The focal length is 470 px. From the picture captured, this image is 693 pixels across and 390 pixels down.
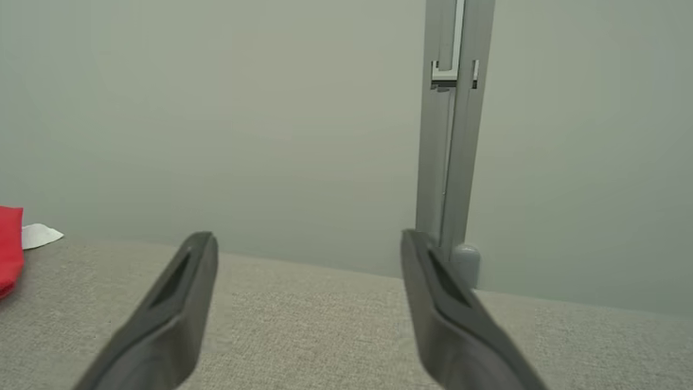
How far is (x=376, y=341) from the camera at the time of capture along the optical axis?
12.08 inches

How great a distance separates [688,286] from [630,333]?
353mm

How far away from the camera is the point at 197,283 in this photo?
89 millimetres

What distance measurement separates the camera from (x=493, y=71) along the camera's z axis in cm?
54.7

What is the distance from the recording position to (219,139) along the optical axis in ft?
2.073

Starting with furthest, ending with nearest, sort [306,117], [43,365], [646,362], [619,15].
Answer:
[306,117]
[619,15]
[646,362]
[43,365]

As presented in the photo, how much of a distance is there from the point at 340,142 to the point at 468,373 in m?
0.540

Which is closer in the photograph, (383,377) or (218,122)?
(383,377)

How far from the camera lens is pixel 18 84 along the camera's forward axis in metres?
0.651

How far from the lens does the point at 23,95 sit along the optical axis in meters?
0.655

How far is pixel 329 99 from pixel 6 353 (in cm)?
43.2

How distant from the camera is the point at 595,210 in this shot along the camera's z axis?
0.587 m

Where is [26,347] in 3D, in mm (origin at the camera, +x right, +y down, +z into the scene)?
(-213, 102, 282)

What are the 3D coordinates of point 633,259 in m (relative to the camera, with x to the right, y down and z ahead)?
(0.350, 0.080, 0.604)

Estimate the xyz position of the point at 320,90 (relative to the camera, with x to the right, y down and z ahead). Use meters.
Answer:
(-0.033, -0.131, 0.585)

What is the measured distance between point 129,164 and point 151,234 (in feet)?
0.396

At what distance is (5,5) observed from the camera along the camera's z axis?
0.605m

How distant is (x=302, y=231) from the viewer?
66.8 cm

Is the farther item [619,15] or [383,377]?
[619,15]

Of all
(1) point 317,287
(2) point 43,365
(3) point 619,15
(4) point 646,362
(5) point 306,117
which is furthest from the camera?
(5) point 306,117

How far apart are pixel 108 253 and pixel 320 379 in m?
0.252

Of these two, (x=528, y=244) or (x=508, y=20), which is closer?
(x=508, y=20)

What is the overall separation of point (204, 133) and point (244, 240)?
6.77 inches
